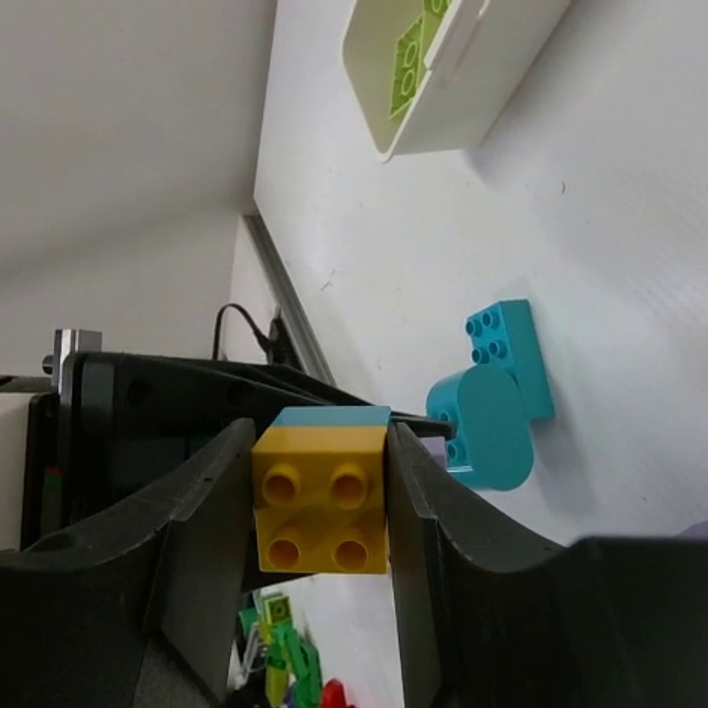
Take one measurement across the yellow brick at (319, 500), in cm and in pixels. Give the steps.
Physical size ≈ 3.4 cm
Opposite edges: (319, 427), (319, 571)
Size in pixels = 571 − 427 = 144 px
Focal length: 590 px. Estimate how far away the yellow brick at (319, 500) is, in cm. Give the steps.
Distance from the camera = focal length × physical size ÷ size in pixels = 590 × 3.4 ÷ 144 = 13.9 cm
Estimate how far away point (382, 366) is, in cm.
48.6
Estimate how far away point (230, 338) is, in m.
0.96
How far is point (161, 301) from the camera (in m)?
0.90
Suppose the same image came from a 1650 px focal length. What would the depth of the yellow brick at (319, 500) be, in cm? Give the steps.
Distance from the camera = focal length × physical size ÷ size in pixels = 1650 × 3.4 ÷ 144 = 39.0 cm
